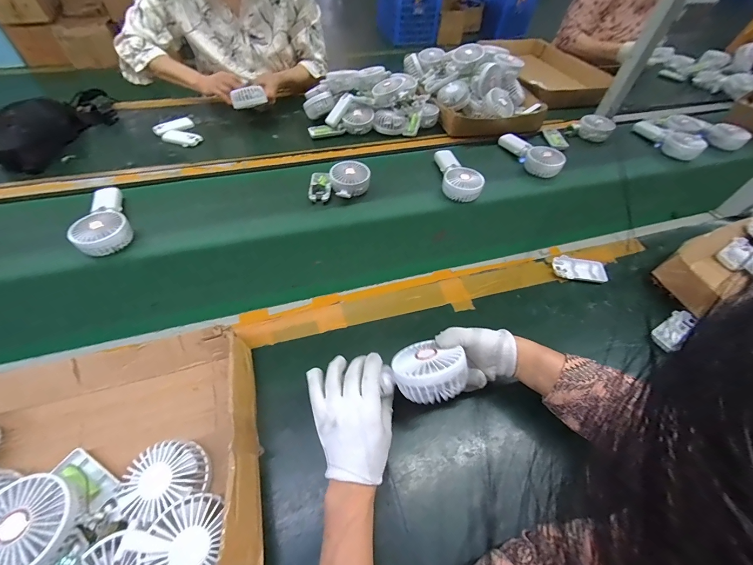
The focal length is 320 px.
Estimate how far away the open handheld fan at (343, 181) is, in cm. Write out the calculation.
Opposite edges: (308, 187), (371, 176)
Physical span ~ 14.1 cm
Apparent span = sqrt((371 - 308)**2 + (187 - 176)**2) = 64 px
Distance from the camera = focal length * physical span / apparent span = 320 * 14.1 / 64 = 70.5 cm
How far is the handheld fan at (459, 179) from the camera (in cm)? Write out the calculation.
Opposite edges: (433, 154), (482, 191)
Physical span ~ 14.5 cm
Apparent span = sqrt((482 - 433)**2 + (191 - 154)**2) = 61 px
Distance from the camera = focal length * physical span / apparent span = 320 * 14.5 / 61 = 76.1 cm
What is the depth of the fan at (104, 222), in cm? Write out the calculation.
Opposite edges: (101, 188), (101, 257)
Physical span ~ 13.3 cm
Apparent span = 257 - 188 = 69 px
Distance from the camera = focal length * physical span / apparent span = 320 * 13.3 / 69 = 61.7 cm
